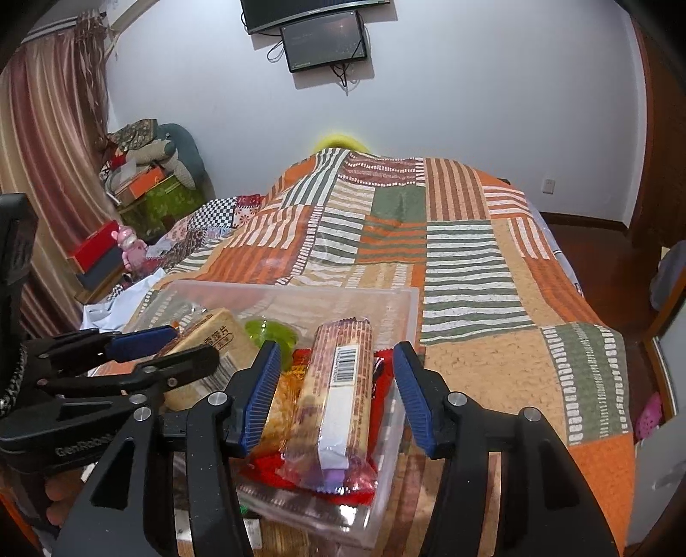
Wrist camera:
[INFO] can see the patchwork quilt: Yes
